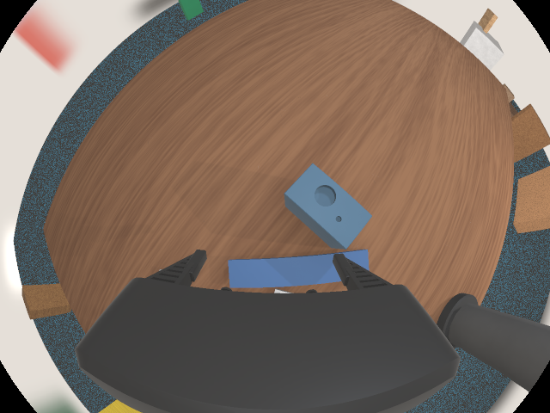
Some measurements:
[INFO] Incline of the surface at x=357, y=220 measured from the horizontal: 0°
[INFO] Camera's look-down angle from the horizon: 79°
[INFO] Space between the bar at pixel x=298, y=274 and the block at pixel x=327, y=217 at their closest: 6 millimetres
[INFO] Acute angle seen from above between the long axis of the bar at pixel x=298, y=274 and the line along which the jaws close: 5°
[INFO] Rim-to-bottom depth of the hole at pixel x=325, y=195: 6 millimetres
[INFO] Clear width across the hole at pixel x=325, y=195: 19 millimetres
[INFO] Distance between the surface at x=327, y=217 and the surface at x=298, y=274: 76 millimetres
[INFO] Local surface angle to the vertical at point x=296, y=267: 90°
